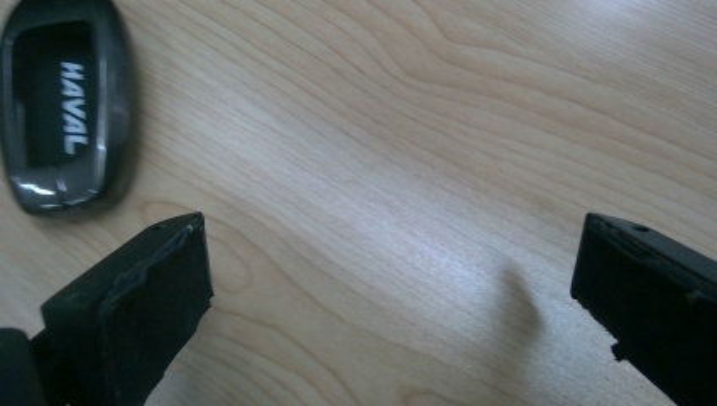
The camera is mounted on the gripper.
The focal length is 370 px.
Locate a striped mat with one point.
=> I don't see the striped mat anywhere in the frame.
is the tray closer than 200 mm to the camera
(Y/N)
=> The camera can't see the tray from here.
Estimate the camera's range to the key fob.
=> Its depth is about 122 mm.
